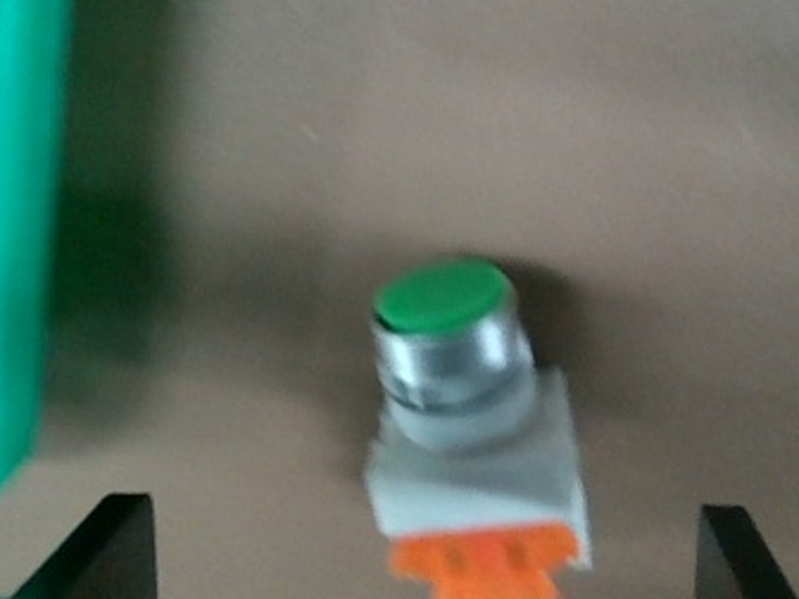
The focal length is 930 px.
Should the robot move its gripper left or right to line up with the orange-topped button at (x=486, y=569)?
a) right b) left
a)
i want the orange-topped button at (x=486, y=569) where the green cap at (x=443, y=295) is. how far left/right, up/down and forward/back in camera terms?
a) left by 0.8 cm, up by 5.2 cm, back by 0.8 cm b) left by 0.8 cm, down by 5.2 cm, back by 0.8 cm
a)
